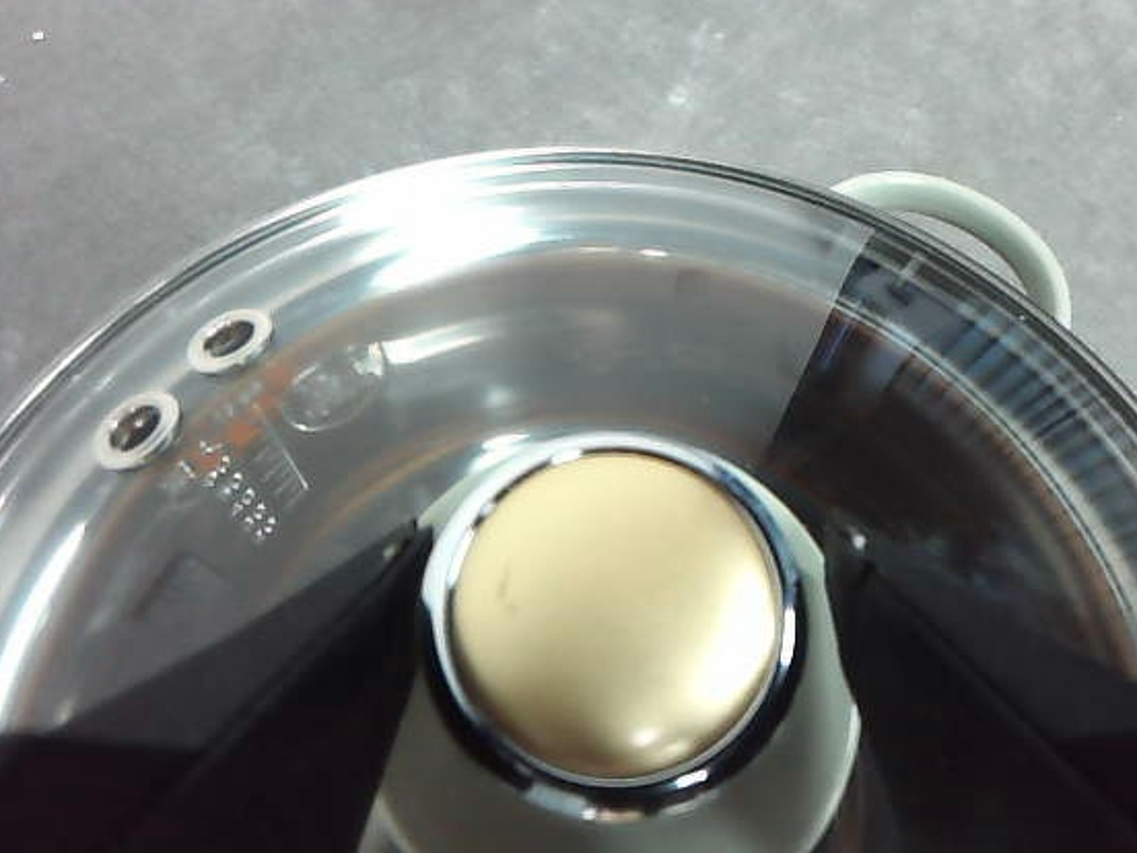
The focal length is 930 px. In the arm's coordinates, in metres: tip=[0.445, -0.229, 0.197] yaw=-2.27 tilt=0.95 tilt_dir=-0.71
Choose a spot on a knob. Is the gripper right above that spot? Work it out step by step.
Knob: pixel (625, 617)
Spot straight below the gripper: (626, 548)
Gap right in the picture ≈ 0.000 m
Gap up in the picture ≈ -0.014 m
Picture right, in the arm's axes = (cos(yaw), sin(yaw)) = (cos(-2.27), sin(-2.27)) = (-0.644, -0.765)
Picture up, in the arm's axes = (-sin(yaw), cos(yaw)) = (0.765, -0.644)
Move = gap right * picture right + gap up * picture up = 0.000 * (-0.644, -0.765) + (-0.014) * (0.765, -0.644) = (-0.011, 0.009) m
Goal = tip + move = (0.445, -0.229) + (-0.011, 0.009) = (0.434, -0.220) m
Length of the move = sqrt((-0.011)^2 + 0.009^2) = 0.014 m
Lined up (within 0.02 m)? 0.014 < 0.02, so yes
